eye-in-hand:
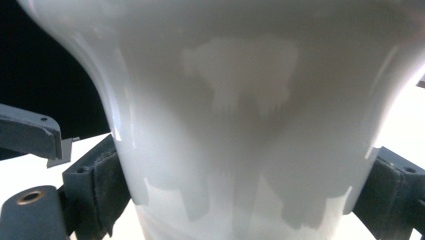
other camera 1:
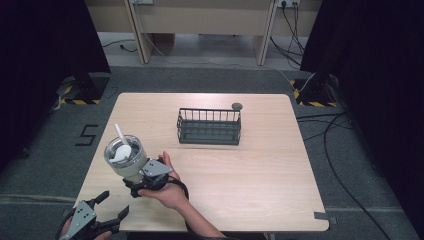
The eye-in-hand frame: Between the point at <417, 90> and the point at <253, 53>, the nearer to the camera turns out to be the point at <253, 53>.
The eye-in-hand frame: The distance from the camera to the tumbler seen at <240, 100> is 0.044 m.
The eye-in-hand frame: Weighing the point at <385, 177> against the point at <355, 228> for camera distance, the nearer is the point at <385, 177>.
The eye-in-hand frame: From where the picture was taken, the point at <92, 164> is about 0.065 m away.
